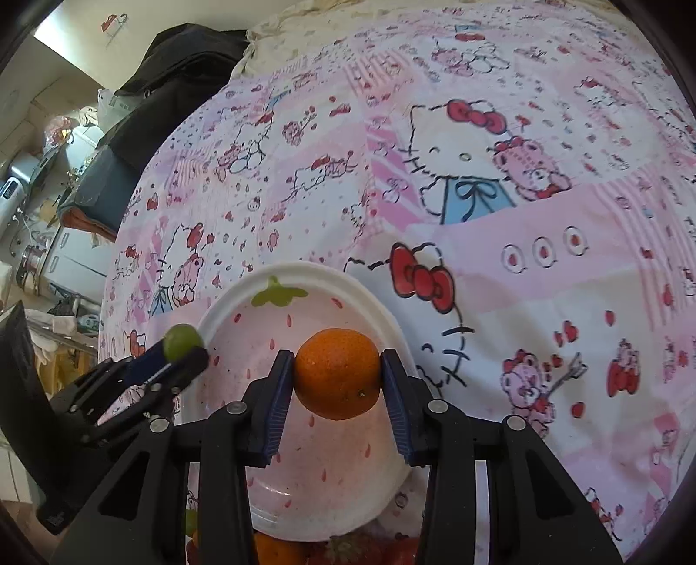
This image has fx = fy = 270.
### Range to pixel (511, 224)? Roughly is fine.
Its depth is about 0.13 m.

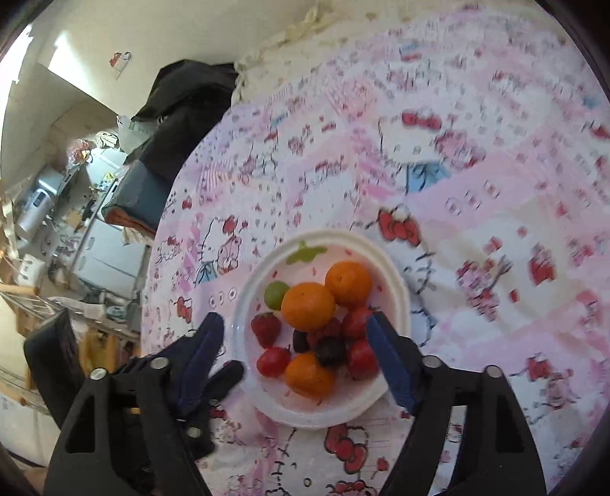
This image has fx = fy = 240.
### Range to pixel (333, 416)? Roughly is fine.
Its depth is about 0.16 m.

